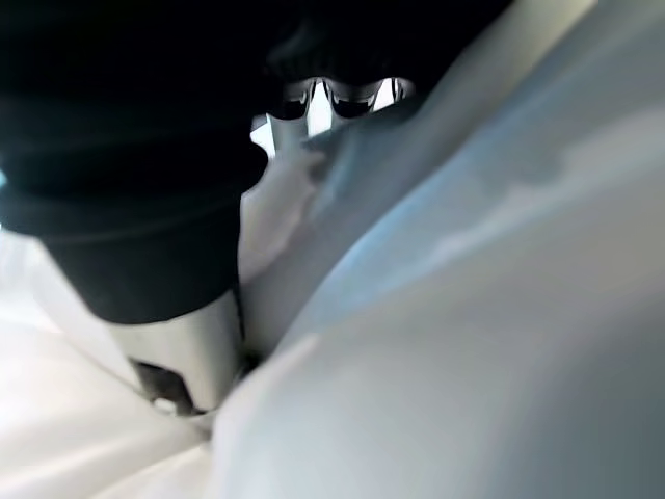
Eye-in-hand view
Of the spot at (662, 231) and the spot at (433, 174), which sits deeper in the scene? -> the spot at (433, 174)
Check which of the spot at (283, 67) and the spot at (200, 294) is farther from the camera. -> the spot at (200, 294)
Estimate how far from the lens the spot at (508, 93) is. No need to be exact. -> 4 inches
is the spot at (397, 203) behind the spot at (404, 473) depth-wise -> yes
